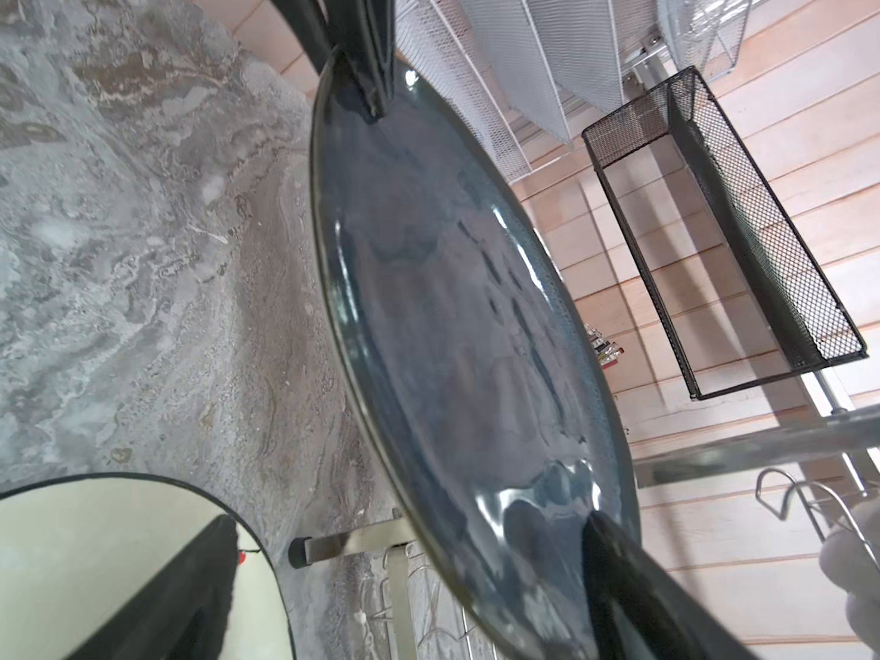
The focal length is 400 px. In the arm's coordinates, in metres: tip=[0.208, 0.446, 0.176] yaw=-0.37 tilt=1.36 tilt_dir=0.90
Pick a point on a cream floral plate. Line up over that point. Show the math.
Cream floral plate: pixel (49, 575)
Going straight down, the gripper lands at: (404, 534)
Gap right in the image ~ -0.020 m
Gap up in the image ~ 0.006 m (measured parallel to the ground, though from here the point appears below the landing spot)
Image right, in the arm's axes = (cos(yaw), sin(yaw)) = (cos(-0.37), sin(-0.37)) = (0.932, -0.362)
Image up, in the arm's axes = (-sin(yaw), cos(yaw)) = (0.362, 0.932)
Move = gap right * image right + gap up * image up = -0.020 * (0.932, -0.362) + 0.006 * (0.362, 0.932) = (-0.016, 0.013) m
Target = tip + move = (0.208, 0.446) + (-0.016, 0.013) = (0.192, 0.459) m
Length of the move = sqrt((-0.016)**2 + 0.013**2) = 0.021 m
Already lined up (within 0.02 m)? 0.021 >= 0.02, so no
